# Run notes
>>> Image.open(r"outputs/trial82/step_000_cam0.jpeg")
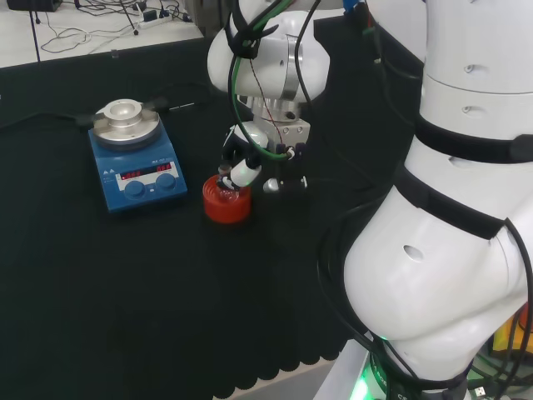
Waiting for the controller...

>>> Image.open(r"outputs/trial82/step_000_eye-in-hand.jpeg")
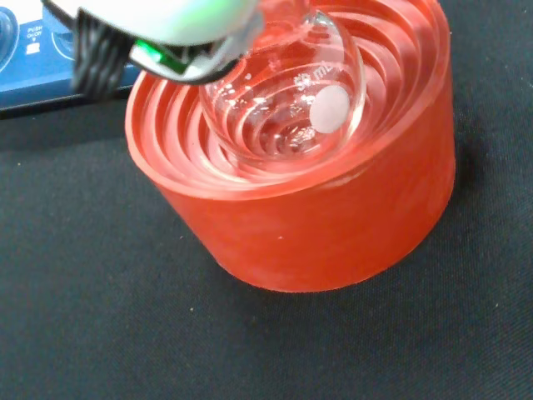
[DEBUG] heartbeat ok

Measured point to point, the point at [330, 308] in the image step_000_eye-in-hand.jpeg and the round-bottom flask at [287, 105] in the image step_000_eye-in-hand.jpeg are six centimetres apart.
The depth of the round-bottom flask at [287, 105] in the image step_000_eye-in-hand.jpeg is fourteen centimetres.
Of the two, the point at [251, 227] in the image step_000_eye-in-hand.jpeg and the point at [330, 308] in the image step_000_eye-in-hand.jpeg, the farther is the point at [330, 308] in the image step_000_eye-in-hand.jpeg.
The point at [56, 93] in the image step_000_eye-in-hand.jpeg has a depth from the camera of twenty-four centimetres.
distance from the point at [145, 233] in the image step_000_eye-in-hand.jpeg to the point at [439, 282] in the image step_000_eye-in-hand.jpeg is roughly ten centimetres
